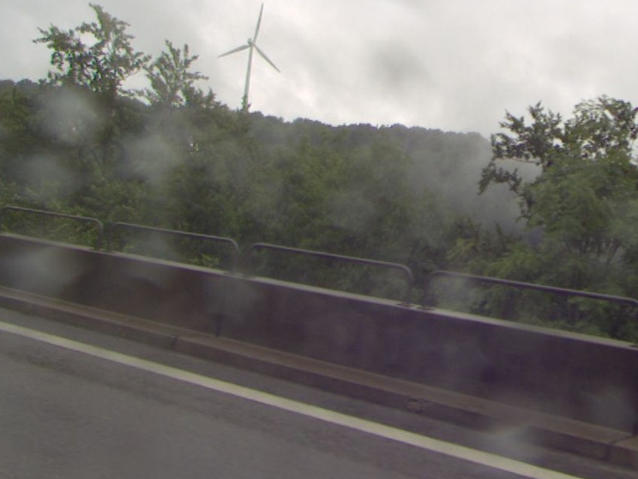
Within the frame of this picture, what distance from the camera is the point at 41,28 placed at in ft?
83.2

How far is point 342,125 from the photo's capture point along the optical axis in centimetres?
2481

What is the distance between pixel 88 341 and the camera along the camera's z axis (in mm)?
9578

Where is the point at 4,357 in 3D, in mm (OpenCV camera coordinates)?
(-2844, 1045, 8229)

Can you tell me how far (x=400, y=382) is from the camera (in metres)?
8.37

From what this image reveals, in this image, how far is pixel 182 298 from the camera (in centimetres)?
1048

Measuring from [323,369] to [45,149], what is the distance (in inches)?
792

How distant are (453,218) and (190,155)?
911 cm

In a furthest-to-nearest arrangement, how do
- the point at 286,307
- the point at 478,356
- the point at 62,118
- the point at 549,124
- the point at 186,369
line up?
the point at 62,118
the point at 549,124
the point at 286,307
the point at 186,369
the point at 478,356

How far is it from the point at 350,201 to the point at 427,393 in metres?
11.5

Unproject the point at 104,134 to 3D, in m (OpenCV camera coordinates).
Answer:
(-6.16, -2.95, 25.83)

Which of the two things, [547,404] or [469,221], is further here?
[469,221]

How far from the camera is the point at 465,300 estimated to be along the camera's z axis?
15573 mm

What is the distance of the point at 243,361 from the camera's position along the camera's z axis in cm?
889

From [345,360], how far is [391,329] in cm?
67

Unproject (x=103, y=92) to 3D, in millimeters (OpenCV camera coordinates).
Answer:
(-6086, -4063, 25436)

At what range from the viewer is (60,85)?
2748 centimetres

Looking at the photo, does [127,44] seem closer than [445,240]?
No

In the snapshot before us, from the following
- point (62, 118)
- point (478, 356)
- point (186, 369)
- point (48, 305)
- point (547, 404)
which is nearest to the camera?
point (547, 404)

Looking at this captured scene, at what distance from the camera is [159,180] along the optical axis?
64.7 ft

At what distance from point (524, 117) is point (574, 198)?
15.7 ft

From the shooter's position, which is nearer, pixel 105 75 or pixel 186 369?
pixel 186 369

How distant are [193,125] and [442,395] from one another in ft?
70.1
